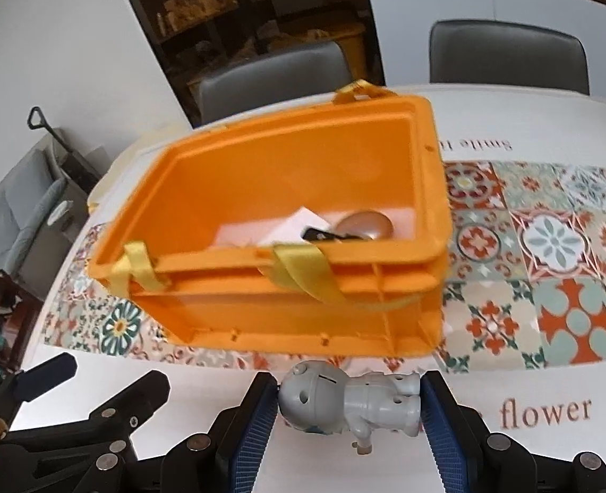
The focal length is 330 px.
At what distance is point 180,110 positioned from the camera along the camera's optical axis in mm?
1322

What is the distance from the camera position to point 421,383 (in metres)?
0.100

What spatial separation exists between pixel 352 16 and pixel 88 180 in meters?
1.810

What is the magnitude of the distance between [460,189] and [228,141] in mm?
283

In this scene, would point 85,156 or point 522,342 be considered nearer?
point 522,342

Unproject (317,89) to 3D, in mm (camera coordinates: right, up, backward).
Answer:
(23, 356, -680)

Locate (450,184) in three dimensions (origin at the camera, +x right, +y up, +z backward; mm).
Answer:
(185, 85, -387)

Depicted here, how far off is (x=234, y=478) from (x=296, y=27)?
156.8cm

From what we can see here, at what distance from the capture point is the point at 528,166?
370 mm

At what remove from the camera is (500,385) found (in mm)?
218

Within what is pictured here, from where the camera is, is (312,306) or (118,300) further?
(118,300)

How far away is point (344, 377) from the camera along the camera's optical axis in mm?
105

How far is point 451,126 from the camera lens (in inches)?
18.69

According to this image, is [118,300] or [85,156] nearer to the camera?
[118,300]

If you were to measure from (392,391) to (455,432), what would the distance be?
0.099ft

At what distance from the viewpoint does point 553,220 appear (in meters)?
0.303

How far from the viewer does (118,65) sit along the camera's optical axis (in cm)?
138.8

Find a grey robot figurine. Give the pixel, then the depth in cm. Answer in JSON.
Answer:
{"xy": [348, 403], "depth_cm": 9.6}
